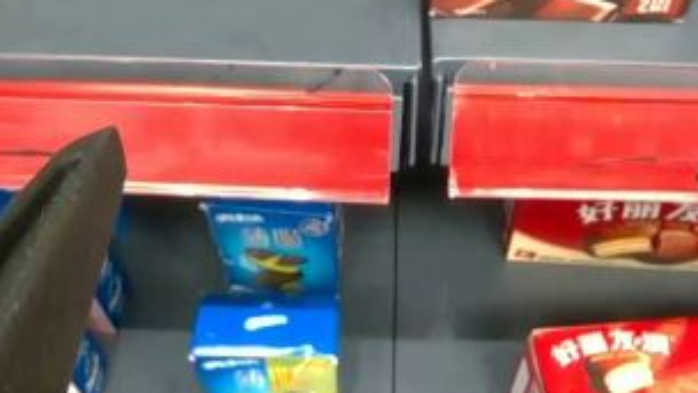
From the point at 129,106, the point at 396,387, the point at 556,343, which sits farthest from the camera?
the point at 396,387

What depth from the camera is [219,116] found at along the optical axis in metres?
0.259

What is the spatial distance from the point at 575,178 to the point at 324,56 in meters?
0.101

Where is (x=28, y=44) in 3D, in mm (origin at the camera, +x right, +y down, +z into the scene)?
(-114, -54, 268)

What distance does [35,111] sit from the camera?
26.1 centimetres

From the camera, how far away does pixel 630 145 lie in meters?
0.263

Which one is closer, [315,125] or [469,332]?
[315,125]

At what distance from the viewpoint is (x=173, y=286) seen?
688 millimetres

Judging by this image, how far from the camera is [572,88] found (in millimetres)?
254

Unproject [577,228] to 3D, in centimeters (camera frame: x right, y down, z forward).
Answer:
(20.3, 2.8, 66.5)

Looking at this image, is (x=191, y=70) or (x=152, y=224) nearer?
(x=191, y=70)

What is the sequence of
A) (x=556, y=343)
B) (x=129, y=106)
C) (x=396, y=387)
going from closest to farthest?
(x=129, y=106), (x=556, y=343), (x=396, y=387)

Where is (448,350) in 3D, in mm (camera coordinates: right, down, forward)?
(87, 134, 657)

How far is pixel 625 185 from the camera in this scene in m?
0.271

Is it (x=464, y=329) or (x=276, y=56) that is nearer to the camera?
(x=276, y=56)

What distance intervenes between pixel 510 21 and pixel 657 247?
474 mm

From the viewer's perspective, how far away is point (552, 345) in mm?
536

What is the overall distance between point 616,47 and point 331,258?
14.76 inches

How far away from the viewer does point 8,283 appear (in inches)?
3.52

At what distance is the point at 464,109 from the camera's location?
257mm

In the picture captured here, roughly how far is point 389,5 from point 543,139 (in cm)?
7.5

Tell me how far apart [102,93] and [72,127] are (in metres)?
0.018

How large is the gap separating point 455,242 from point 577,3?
46.8 centimetres
